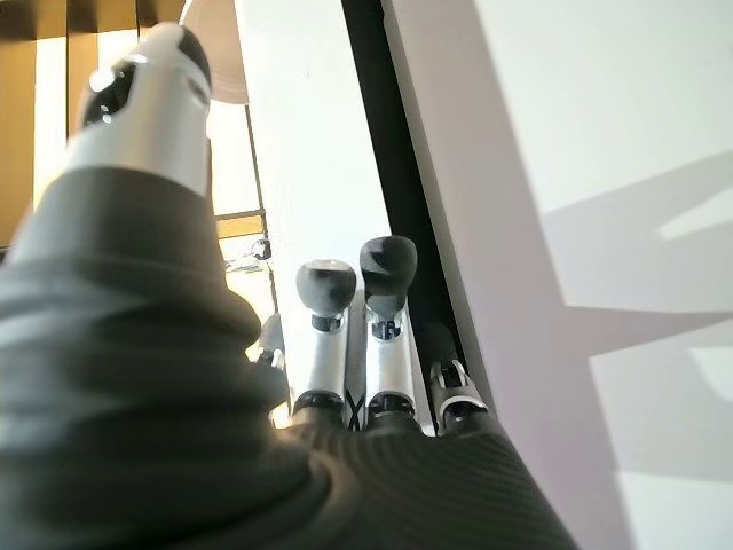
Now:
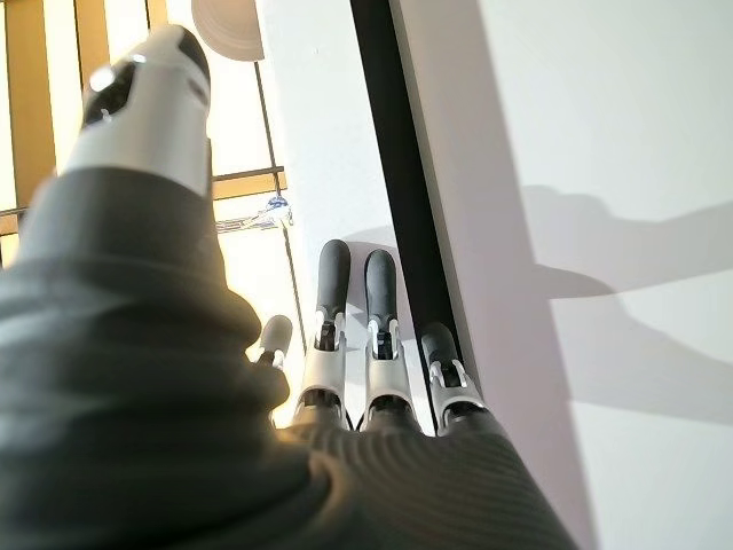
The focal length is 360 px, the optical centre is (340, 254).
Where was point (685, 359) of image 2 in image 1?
out of view
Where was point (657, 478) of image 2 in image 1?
out of view
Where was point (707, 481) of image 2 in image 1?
out of view
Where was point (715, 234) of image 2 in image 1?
out of view
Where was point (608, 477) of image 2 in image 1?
out of view
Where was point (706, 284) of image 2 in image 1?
out of view
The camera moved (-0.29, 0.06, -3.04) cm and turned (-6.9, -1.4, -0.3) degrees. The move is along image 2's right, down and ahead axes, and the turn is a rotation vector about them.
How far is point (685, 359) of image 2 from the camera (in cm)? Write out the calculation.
In image 1: out of view, so can't triangulate
Estimated depth: about 16.1 cm
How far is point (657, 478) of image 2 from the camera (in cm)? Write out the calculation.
In image 1: out of view, so can't triangulate
Estimated depth: about 15.8 cm
